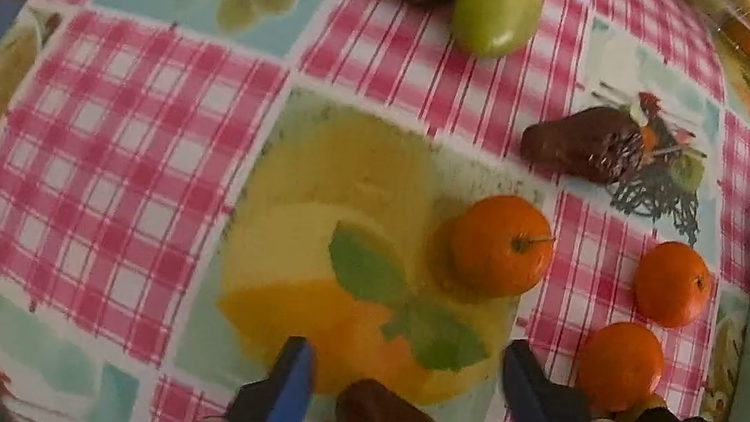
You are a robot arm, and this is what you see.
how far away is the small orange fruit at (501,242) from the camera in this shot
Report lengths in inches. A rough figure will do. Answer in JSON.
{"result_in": 5}

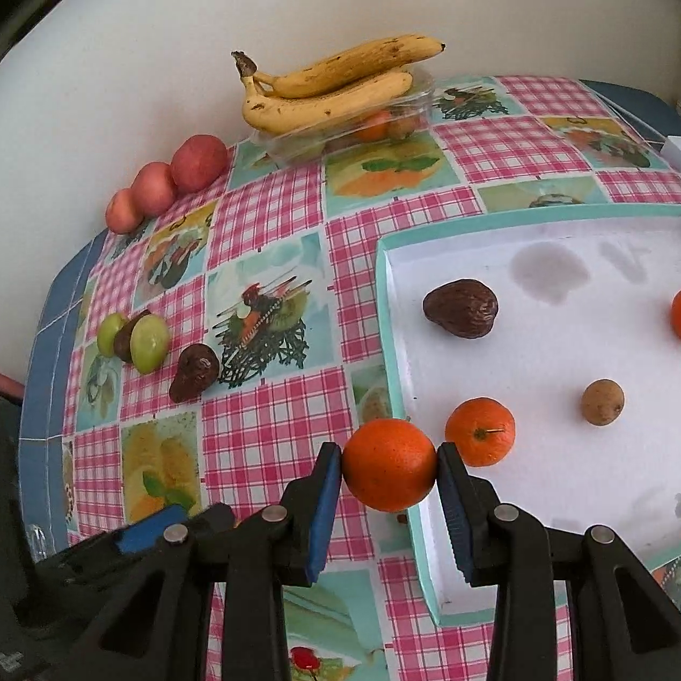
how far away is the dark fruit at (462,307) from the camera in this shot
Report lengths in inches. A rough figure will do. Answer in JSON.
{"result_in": 7}

